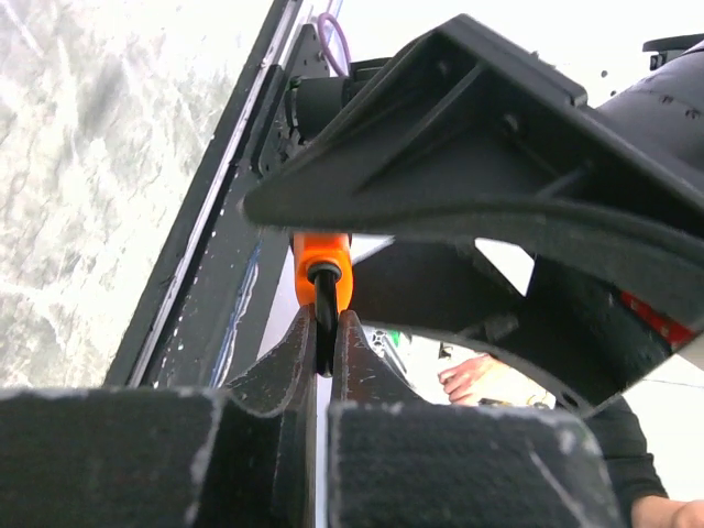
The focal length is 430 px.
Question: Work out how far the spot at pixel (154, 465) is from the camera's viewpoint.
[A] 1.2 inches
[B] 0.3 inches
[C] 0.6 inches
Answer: A

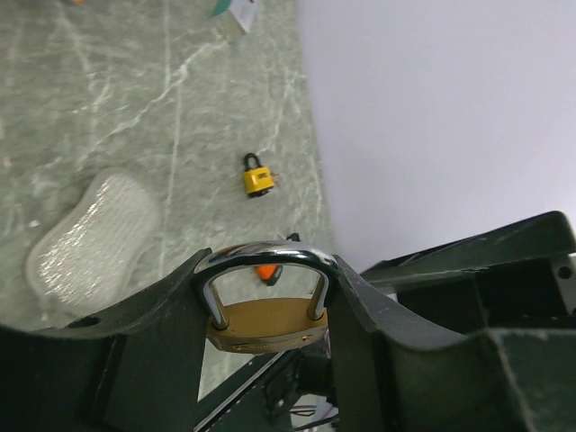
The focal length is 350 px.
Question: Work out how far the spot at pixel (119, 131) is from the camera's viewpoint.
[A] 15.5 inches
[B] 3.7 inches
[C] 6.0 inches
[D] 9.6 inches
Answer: A

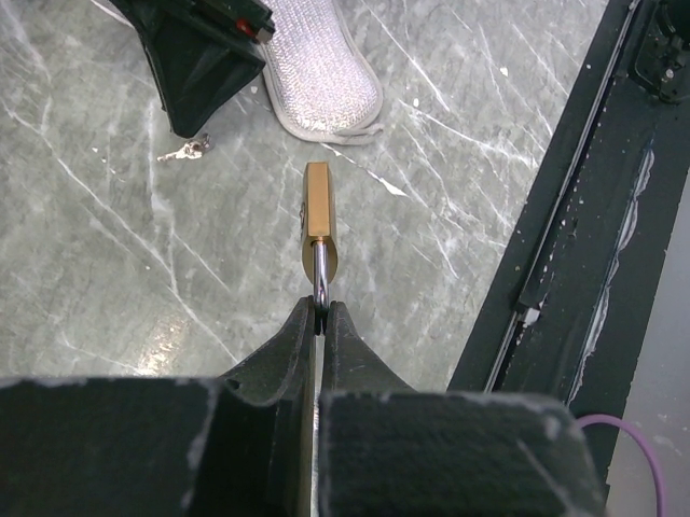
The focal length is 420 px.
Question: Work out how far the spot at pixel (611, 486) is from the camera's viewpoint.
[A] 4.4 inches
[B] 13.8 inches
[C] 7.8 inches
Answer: B

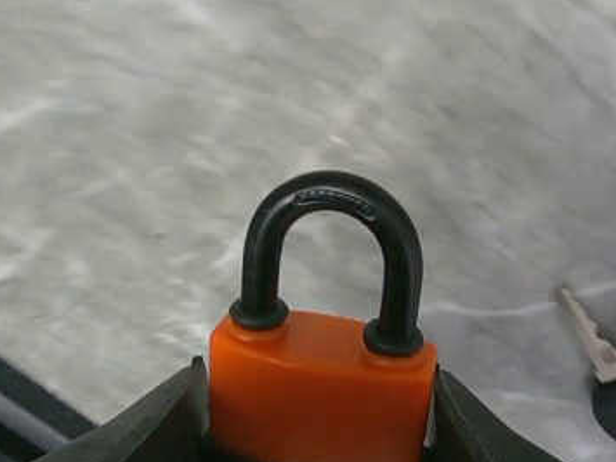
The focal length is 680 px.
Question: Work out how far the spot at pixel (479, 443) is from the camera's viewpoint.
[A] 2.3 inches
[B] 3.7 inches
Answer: B

